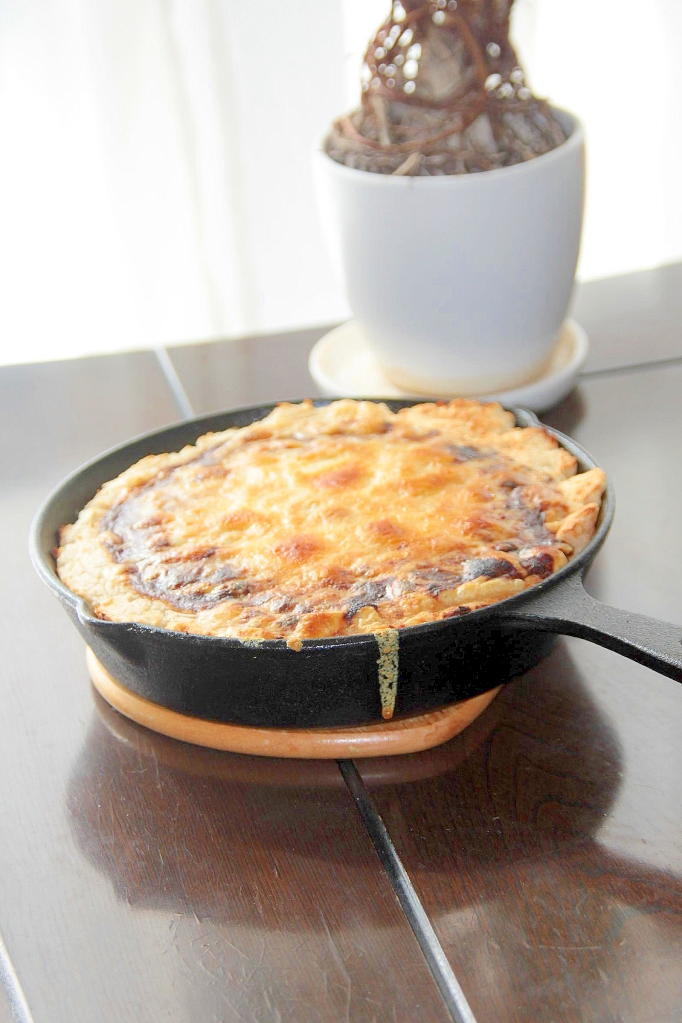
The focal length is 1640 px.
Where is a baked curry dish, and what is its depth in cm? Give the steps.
Location: (334, 521)
Opposite edges: (60, 558), (604, 485)
Apparent size = √((604 − 60)² + (558 − 485)²) = 549 px
Physical size ≈ 20.4 cm
Depth = focal length × physical size / apparent size = 1640 × 20.4 / 549 = 60.9 cm
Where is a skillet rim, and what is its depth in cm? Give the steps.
Location: (328, 641)
Opposite edges: (29, 543), (610, 523)
Apparent size = √((610 − 29)² + (543 − 523)²) = 581 px
Physical size ≈ 20.2 cm
Depth = focal length × physical size / apparent size = 1640 × 20.2 / 581 = 57.0 cm
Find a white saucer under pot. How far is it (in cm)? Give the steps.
Location: (368, 376)
Opposite edges: (308, 366), (578, 372)
Apparent size = √((578 − 308)² + (372 − 366)²) = 270 px
Physical size ≈ 13.3 cm
Depth = focal length × physical size / apparent size = 1640 × 13.3 / 270 = 80.8 cm
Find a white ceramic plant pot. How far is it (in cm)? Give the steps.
Location: (459, 266)
Opposite edges: (344, 280), (577, 247)
Apparent size = √((577 − 344)² + (280 − 247)²) = 235 px
Physical size ≈ 10.7 cm
Depth = focal length × physical size / apparent size = 1640 × 10.7 / 235 = 74.7 cm
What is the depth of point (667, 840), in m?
0.53
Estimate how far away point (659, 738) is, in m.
0.56
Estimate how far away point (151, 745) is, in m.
0.58
